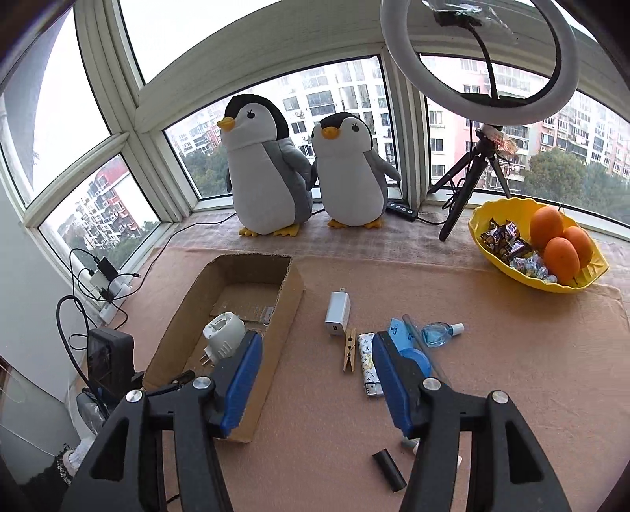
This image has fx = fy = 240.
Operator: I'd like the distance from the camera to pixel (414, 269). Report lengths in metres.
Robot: Around 0.357 metres.
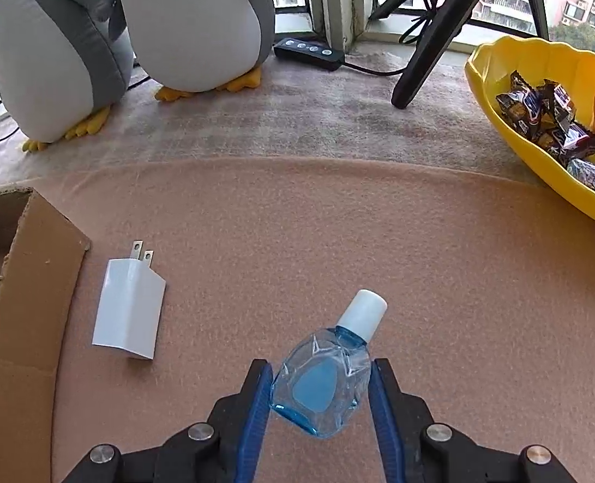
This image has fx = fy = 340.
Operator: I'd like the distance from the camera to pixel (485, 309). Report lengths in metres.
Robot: Around 0.153 metres.
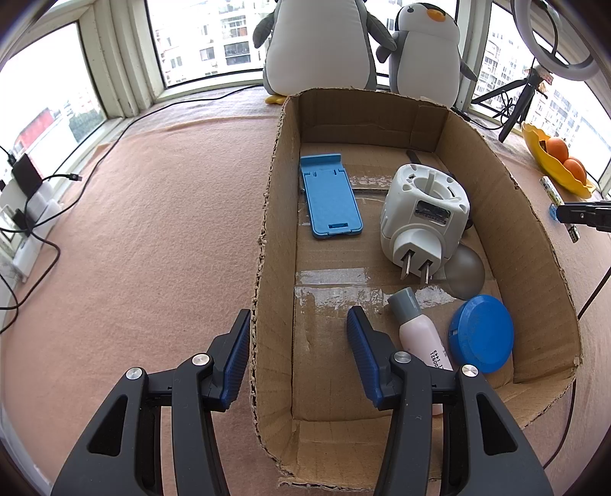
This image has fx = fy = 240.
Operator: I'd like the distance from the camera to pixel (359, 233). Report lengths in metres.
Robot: Around 0.162 metres.
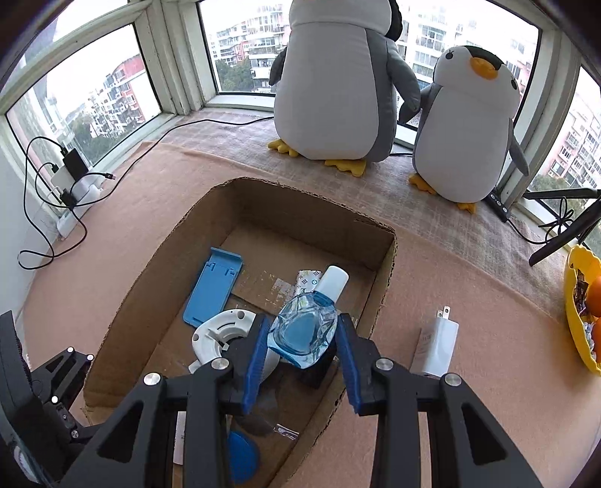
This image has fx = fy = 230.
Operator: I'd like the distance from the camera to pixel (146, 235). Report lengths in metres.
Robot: Around 0.260 metres.
